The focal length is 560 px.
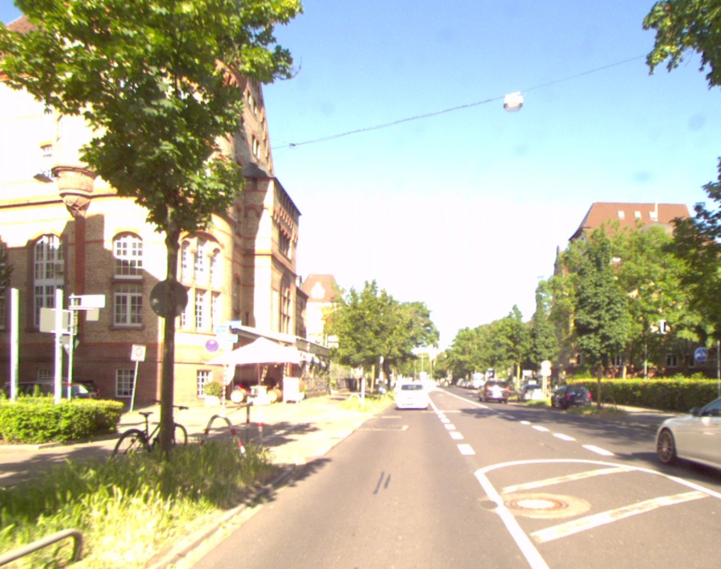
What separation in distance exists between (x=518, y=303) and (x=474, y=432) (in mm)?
35419

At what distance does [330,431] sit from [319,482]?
25.5ft

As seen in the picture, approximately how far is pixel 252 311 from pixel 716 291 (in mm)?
32626

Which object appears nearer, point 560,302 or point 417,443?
point 417,443

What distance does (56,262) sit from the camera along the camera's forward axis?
31.9 m

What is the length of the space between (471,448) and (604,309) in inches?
638

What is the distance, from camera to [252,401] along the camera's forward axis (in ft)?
91.1

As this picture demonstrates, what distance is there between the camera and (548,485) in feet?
25.7

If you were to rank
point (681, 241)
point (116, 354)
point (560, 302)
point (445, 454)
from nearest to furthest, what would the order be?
point (445, 454) < point (681, 241) < point (116, 354) < point (560, 302)

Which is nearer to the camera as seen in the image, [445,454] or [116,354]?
[445,454]

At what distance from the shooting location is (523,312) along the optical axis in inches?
1931

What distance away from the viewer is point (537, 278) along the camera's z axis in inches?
1882

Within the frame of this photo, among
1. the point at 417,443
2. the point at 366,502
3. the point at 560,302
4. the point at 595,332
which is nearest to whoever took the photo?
the point at 366,502

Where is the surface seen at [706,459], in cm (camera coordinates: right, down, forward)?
(551, 274, 798)

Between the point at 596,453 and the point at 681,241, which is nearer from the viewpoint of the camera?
the point at 596,453

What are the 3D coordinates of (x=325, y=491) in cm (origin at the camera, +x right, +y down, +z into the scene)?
(-51, 311, 802)

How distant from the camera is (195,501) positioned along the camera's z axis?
257 inches

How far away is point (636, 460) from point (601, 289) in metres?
16.7

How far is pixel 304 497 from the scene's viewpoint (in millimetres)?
7675

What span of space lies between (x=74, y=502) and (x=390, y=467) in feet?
19.3

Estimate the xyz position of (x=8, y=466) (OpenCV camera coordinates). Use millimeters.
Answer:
(-5787, 3071, 9449)

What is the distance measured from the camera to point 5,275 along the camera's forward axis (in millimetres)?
30581

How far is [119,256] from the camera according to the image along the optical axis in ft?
120
